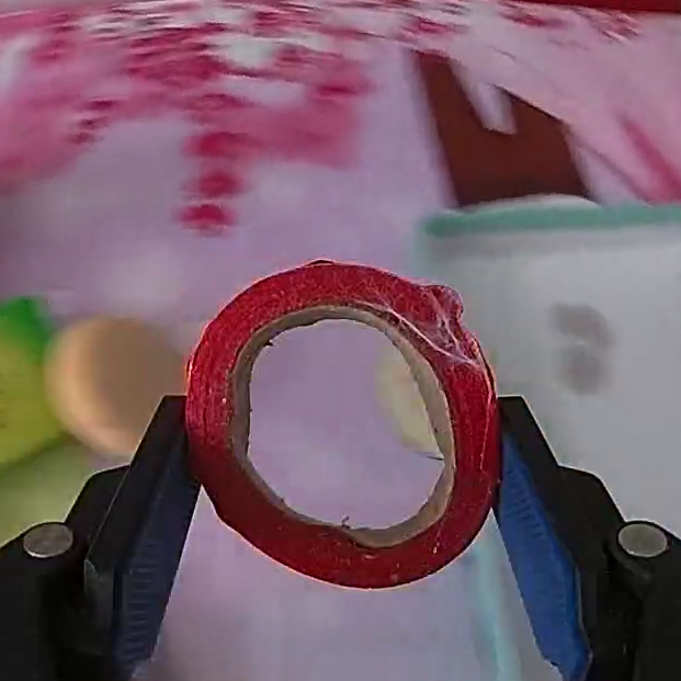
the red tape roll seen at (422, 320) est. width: 5 centimeters.
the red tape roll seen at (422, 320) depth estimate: 11 centimeters.
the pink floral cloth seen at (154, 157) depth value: 30 centimeters.
